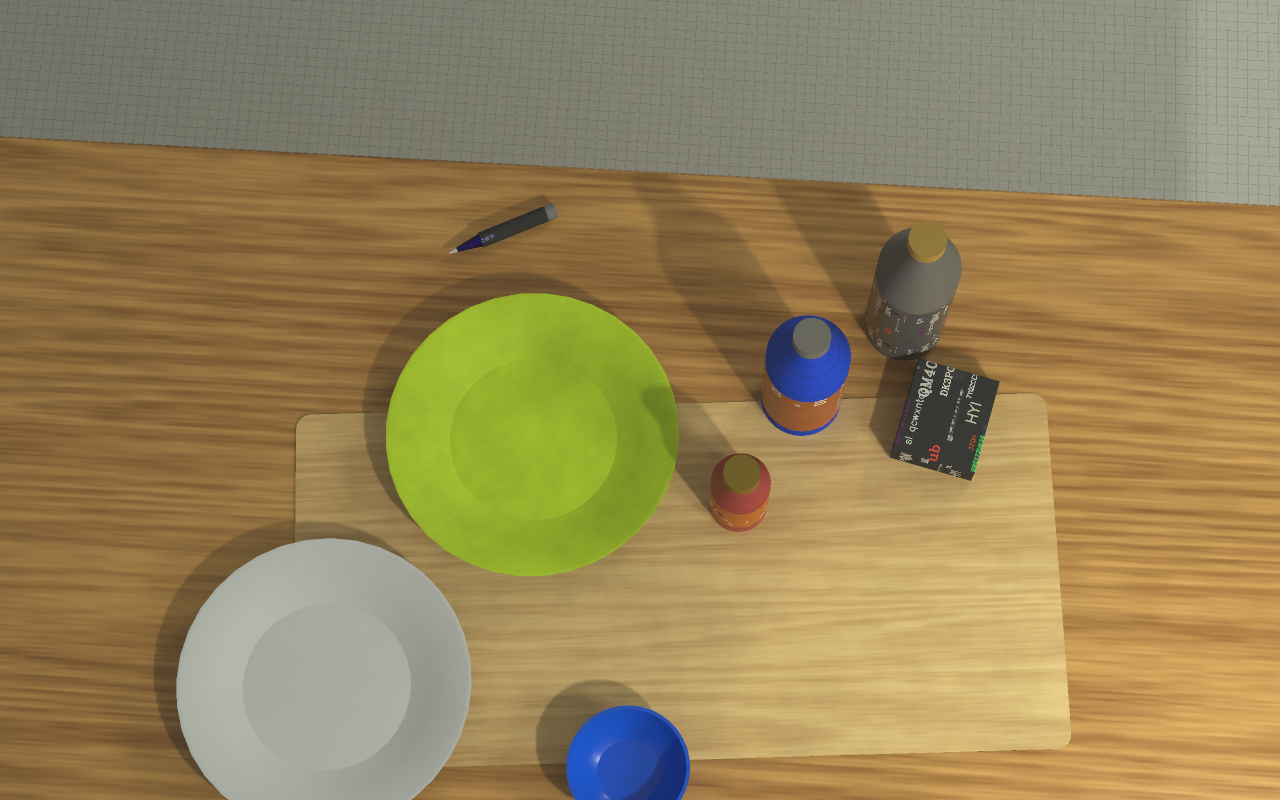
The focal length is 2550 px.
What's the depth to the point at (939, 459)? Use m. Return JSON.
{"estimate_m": 2.11}

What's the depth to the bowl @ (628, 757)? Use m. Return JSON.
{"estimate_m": 2.07}

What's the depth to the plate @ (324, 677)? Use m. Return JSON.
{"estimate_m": 2.09}

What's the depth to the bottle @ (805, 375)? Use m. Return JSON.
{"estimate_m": 2.02}

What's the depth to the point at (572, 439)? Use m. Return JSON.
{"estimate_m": 2.14}

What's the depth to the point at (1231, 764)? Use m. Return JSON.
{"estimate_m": 2.07}

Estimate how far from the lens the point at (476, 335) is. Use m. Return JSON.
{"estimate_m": 2.16}

